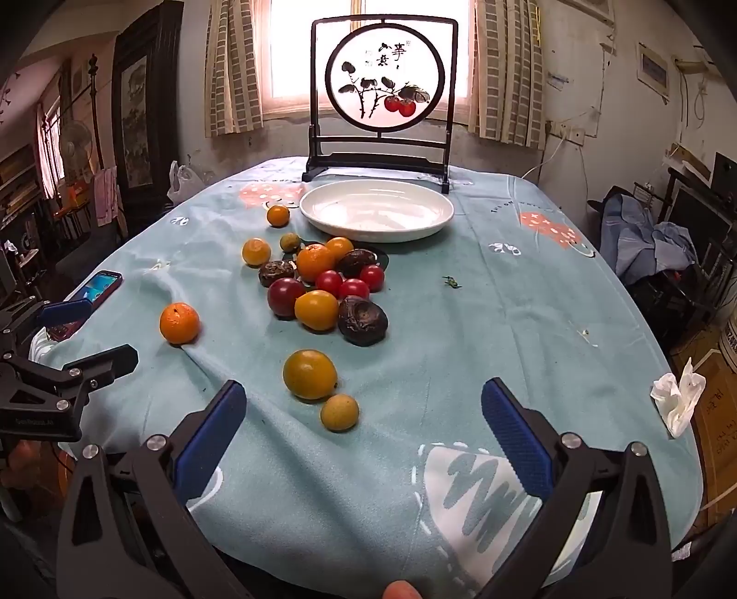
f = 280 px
1. hey which is further back, the spot at pixel column 370, row 338 or the spot at pixel column 350, row 509
Reply in plain English.
My answer is the spot at pixel column 370, row 338.
2. Could you work out the distance between the spot at pixel column 398, row 58 and the spot at pixel column 370, row 338? Answer in centimetres. Roughly is fine. Reply in plain English.
It comes to 64 cm.
3. How distant is the spot at pixel column 269, row 258 from the spot at pixel column 264, row 118? Answer in centimetres. Roughly is fine. Reply in plain English.
Roughly 126 cm.
4. What's the camera's distance to the spot at pixel column 409, row 447? Answer in centimetres. Roughly is fine. Reply in plain English.
Maybe 17 cm.
5. What's the z-distance of the spot at pixel column 198, row 478 from the camera? Answer in centimetres. Roughly is fine. Reply in plain English.
Estimated at 6 cm.
6. Camera distance of the spot at pixel column 398, row 58? Answer in centimetres. Roughly is fine. Reply in plain English.
The depth is 48 cm.
7. Where along the depth axis is the spot at pixel column 264, row 118, counting from the camera? Answer in centimetres. Roughly is fine. Reply in plain English.
The spot at pixel column 264, row 118 sits about 117 cm away.
